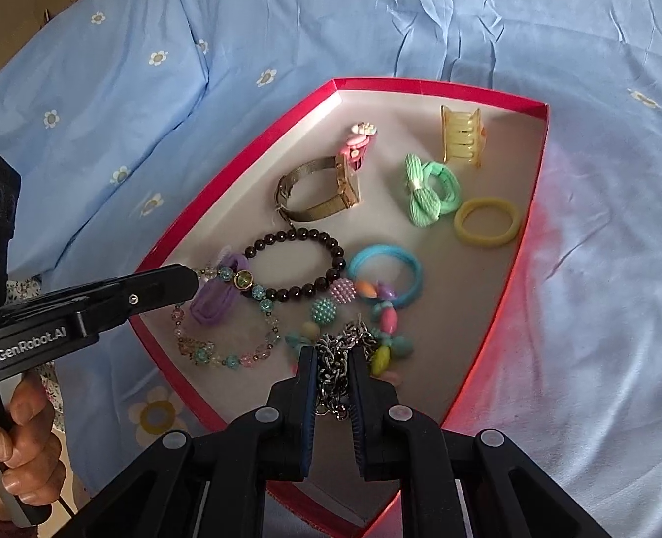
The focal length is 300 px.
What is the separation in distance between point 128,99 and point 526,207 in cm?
76.3

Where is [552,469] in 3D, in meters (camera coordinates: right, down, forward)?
(0.085, 0.075, 0.072)

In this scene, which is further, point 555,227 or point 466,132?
point 466,132

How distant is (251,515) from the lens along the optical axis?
45 millimetres

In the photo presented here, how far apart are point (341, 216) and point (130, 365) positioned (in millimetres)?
192

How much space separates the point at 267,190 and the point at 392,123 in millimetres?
122

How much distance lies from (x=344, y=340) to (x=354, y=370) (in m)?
0.029

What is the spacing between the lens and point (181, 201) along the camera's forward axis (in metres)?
0.334

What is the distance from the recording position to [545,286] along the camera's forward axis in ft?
0.395

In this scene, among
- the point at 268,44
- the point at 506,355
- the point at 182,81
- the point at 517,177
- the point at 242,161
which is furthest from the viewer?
the point at 182,81

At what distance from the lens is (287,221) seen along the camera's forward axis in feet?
0.659

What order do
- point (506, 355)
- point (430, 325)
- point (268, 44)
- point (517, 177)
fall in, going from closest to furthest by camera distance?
point (506, 355) → point (430, 325) → point (517, 177) → point (268, 44)

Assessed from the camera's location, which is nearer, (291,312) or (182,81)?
(291,312)

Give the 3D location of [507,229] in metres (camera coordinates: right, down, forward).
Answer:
(0.096, -0.022, 0.145)

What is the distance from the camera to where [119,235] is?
1.192ft

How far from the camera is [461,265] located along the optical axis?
0.145 metres

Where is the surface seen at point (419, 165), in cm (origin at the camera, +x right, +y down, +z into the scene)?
(5.2, -6.1, 16.6)

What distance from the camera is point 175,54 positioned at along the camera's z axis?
1.739ft

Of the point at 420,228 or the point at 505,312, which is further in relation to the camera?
the point at 420,228

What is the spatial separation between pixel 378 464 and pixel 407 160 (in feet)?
0.519

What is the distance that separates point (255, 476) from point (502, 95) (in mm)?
272

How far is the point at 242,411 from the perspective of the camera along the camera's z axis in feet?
0.448

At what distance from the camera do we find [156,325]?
182 millimetres
